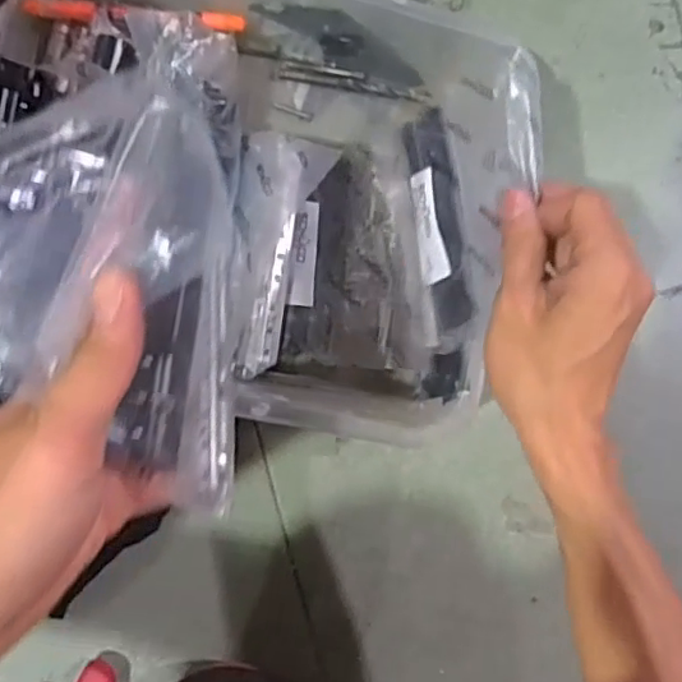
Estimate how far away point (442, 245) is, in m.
0.447
